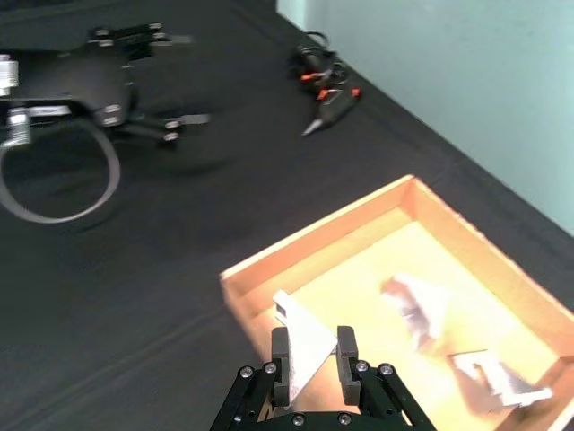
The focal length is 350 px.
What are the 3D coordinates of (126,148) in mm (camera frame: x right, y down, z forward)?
(-170, -72, 374)

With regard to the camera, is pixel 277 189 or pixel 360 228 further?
pixel 277 189

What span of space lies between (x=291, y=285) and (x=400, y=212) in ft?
0.459

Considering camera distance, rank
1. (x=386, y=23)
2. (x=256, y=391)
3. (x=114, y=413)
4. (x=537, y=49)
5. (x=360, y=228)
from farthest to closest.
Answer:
(x=386, y=23), (x=537, y=49), (x=360, y=228), (x=114, y=413), (x=256, y=391)

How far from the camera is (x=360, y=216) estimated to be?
0.321 m

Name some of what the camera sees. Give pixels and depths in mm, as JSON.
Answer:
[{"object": "pale metal angle iron", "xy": [304, 339], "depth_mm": 154}]

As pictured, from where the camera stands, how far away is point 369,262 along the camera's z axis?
1.033 ft

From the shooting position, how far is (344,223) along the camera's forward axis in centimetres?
31.2

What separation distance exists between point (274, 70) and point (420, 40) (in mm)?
392

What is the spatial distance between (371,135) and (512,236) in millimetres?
187

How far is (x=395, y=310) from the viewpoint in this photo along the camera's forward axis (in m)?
0.290

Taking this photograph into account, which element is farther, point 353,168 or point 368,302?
point 353,168

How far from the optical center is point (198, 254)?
0.306 metres

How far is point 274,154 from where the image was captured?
0.391 m

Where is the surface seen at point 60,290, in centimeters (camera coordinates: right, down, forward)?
(-17.7, 5.8, 27.5)

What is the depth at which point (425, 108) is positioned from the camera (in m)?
0.768

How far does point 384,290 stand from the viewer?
296 mm

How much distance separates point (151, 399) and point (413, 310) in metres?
0.202
